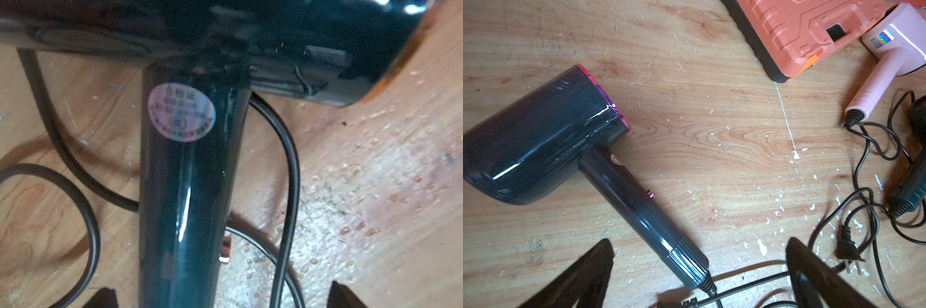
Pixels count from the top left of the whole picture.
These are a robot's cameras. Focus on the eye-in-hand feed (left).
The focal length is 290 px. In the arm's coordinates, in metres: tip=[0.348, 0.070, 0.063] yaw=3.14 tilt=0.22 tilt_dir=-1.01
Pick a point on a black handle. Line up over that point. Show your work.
Black handle: pixel (185, 220)
Spot straight below the gripper: (238, 221)
Gap right in the image ≈ -0.014 m
Gap up in the image ≈ 0.027 m
Image right, in the arm's axes = (cos(yaw), sin(yaw)) = (cos(3.14), sin(3.14)) = (-1.000, 0.002)
Image up, in the arm's axes = (-sin(yaw), cos(yaw)) = (-0.002, -1.000)
Move = gap right * image right + gap up * image up = -0.014 * (-1.000, 0.002) + 0.027 * (-0.002, -1.000) = (0.014, -0.027) m
Target = tip + move = (0.348, 0.070) + (0.014, -0.027) = (0.362, 0.043) m
Length of the move = sqrt(0.014^2 + (-0.027)^2) = 0.030 m
Lined up already (within 0.02 m)? 0.030 >= 0.02, so no
